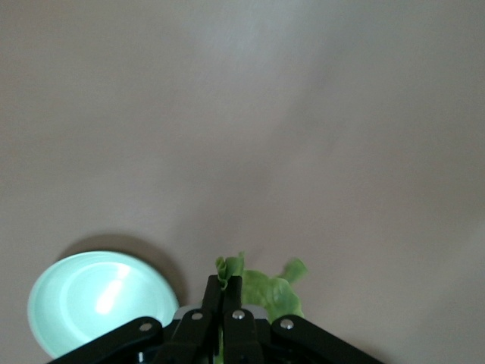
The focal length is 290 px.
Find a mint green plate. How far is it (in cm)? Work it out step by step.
Pixel: (92, 292)
Edges: (28, 316), (163, 278)
Apparent size = √((163 − 28)² + (316 − 278)²) = 140 px
True size ≈ 18.6 cm
Distance = focal length × true size ÷ apparent size = 290 × 18.6 ÷ 140 = 38.5 cm
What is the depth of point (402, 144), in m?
0.379
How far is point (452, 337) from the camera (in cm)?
45.1
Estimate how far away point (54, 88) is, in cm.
34.2
